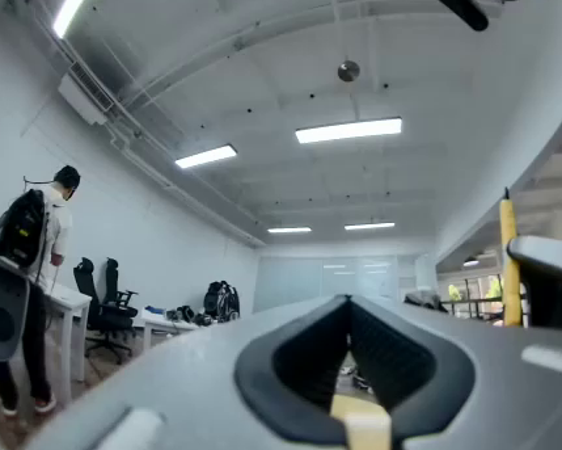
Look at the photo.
Between the surface at (161, 204) and the surface at (334, 137), what's the distance? I need it in feet. 10.7 ft
Between the surface at (245, 223) and the surface at (426, 38), what's the distance? I need it in feet. 16.5 ft
Between the surface at (430, 26) and the surface at (472, 173), what's the distance? I need it in feet. 6.9 ft
